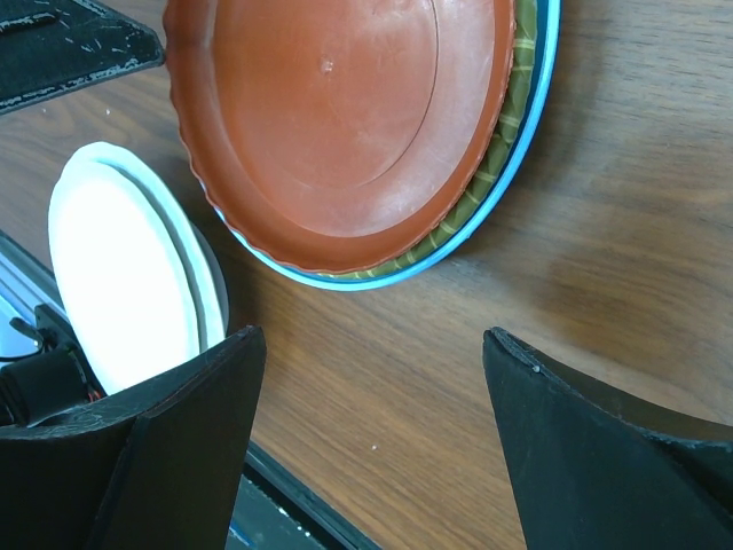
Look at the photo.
Query: From the tips of the fingers, how far forward along the approach axis is the light blue plate near (545, 60) (millimetres)? Reply in plain English.
Result: Roughly 59 mm.
Query: Looking at this frame, how far are the fingertips from the white plate near (118, 268) (millimetres)? Reply in plain English.
Result: The gap is 229 mm.
Query: Tell me the sideways distance I'd have to cover to line up with the light blue plate near (545, 60). Answer in millimetres. Reply in plain English.
Result: That's 54 mm right.
